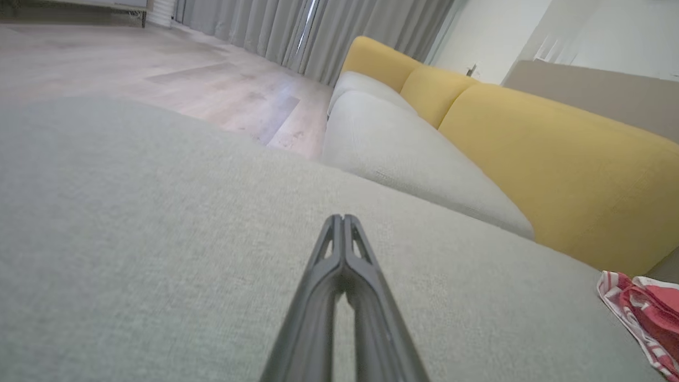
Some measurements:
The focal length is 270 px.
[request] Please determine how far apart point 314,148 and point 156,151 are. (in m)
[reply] Looks like 1.24 meters.
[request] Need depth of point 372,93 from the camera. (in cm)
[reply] The depth is 167 centimeters.
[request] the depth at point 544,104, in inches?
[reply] Roughly 39 inches.
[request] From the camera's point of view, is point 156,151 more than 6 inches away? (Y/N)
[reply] Y.
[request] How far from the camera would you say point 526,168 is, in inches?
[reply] Its depth is about 35 inches.
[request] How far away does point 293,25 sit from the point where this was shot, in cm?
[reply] Maybe 324 centimeters.
